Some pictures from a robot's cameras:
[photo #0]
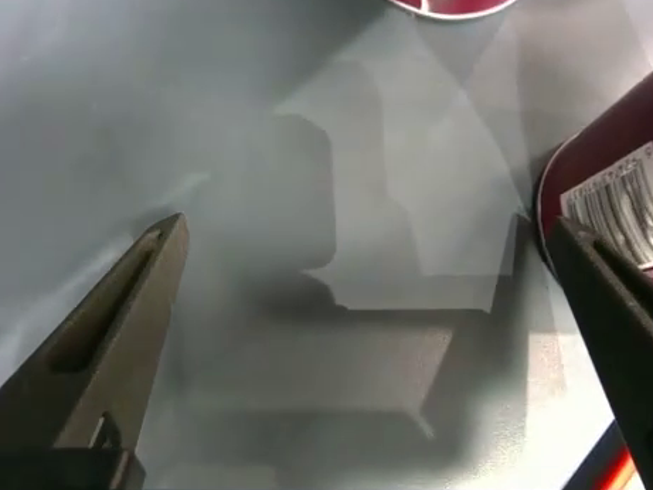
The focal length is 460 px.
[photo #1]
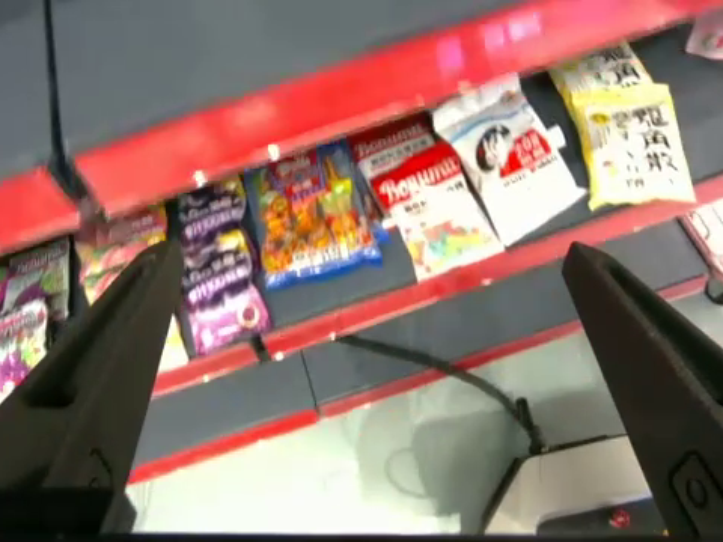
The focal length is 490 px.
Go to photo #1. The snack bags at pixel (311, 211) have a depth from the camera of sixty-eight centimetres.
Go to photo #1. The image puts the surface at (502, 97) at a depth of seventy-one centimetres.
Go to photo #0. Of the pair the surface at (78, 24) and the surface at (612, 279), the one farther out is the surface at (78, 24).
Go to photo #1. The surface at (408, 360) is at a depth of one hundred two centimetres.
